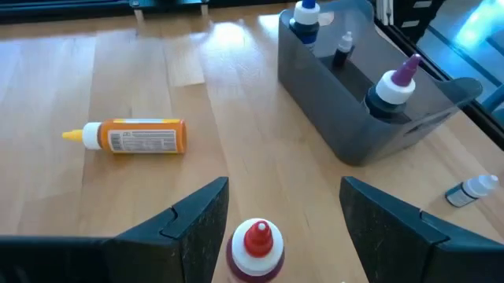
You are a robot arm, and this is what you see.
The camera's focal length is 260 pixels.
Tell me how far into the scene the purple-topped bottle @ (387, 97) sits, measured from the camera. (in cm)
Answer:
The depth is 22.4 cm.
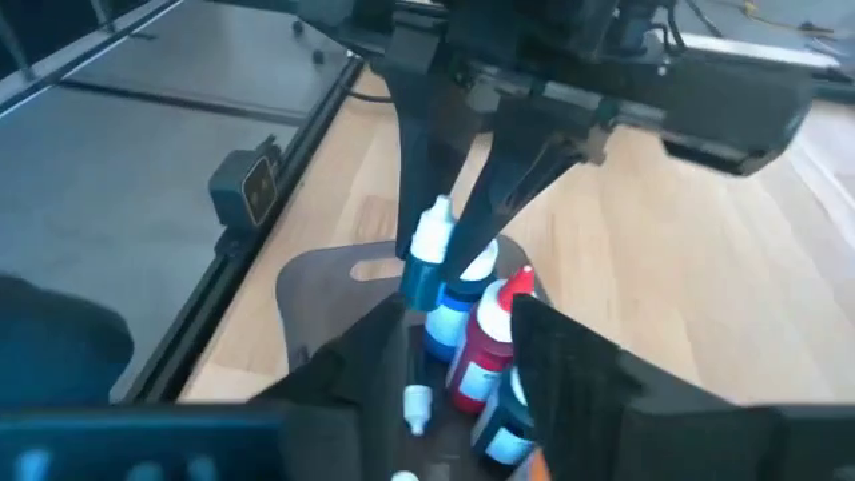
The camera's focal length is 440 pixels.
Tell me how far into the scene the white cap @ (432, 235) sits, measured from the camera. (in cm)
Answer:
The depth is 17.4 cm.
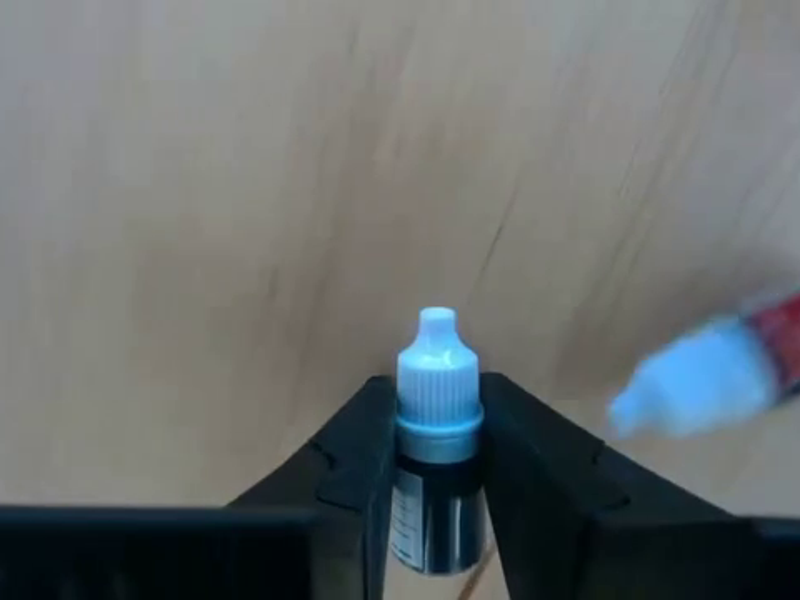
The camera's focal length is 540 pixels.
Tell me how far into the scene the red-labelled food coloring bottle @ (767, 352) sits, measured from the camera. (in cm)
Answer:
The depth is 10.1 cm.
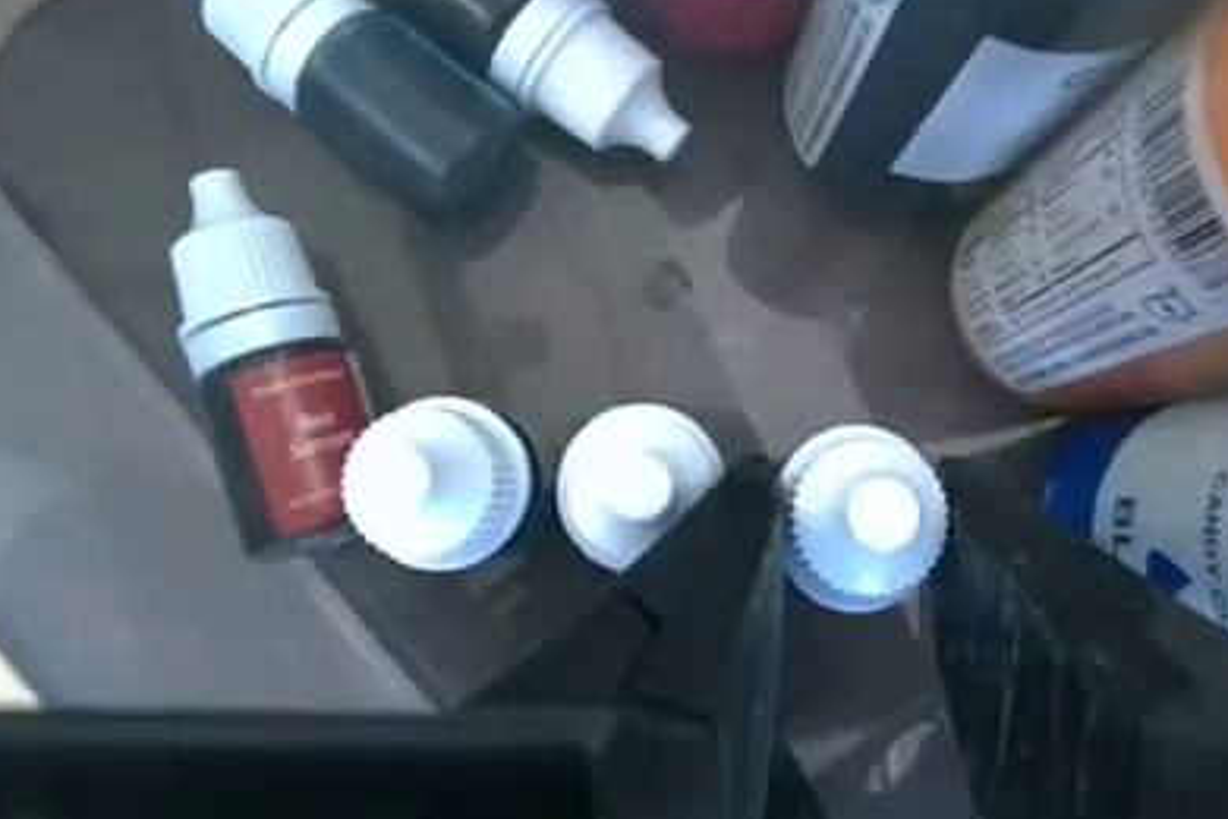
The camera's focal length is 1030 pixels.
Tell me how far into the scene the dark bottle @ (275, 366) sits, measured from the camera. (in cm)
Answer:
The depth is 12.2 cm.
